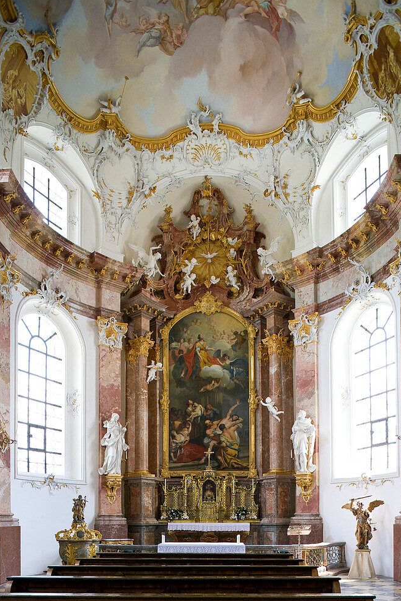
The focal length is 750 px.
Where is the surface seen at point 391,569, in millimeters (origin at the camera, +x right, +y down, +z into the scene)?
(4014, 5656, 15797)

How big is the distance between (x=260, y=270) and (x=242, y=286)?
73 cm

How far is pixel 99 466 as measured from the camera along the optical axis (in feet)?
65.3

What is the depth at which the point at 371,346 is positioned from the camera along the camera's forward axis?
19060mm

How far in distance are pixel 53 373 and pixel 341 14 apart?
36.9 feet

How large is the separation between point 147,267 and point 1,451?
8.41m

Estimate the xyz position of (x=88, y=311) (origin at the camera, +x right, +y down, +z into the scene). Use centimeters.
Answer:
(-303, 29, 2049)

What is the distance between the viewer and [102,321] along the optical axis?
67.5 feet

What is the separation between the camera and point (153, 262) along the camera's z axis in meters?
22.3

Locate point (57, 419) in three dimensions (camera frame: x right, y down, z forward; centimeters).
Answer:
(-366, 305, 1929)

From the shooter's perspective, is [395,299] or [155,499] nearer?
[395,299]

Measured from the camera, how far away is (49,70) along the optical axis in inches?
728

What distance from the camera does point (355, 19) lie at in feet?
56.7

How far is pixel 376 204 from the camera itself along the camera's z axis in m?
17.1

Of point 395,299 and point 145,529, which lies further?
point 145,529

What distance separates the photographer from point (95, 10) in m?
18.5

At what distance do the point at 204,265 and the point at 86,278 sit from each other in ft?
13.2

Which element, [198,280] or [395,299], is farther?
[198,280]

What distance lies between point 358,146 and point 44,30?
27.6 ft

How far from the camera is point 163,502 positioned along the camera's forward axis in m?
21.0

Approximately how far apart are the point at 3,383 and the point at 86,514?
5.39 metres
